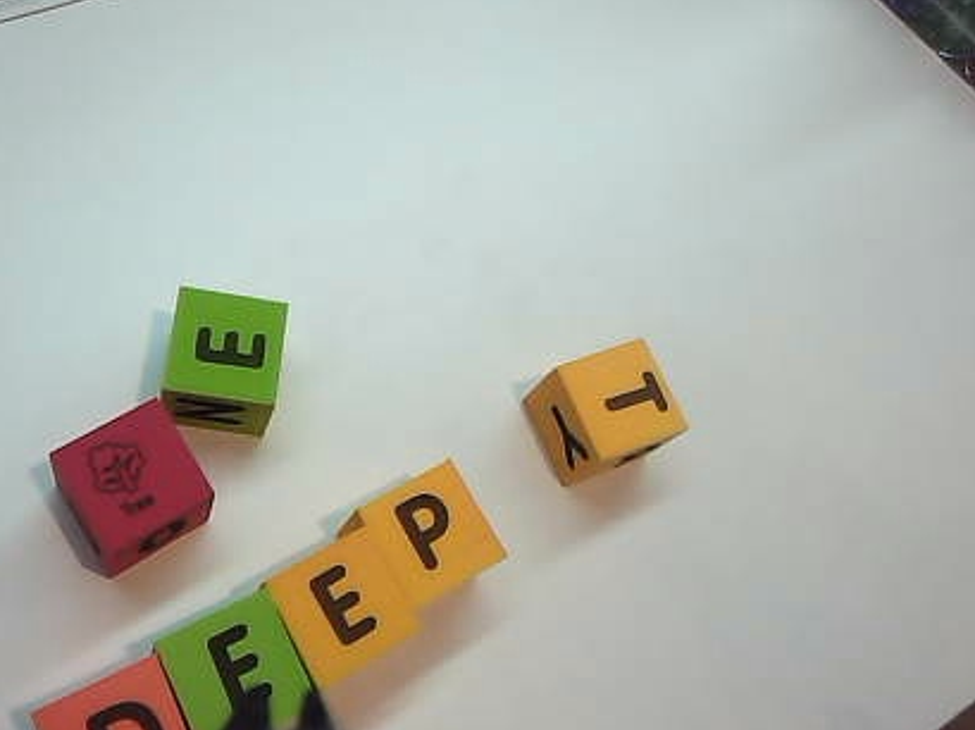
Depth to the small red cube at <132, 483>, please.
~45.3 centimeters
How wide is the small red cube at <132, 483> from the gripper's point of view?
~5.8 centimeters
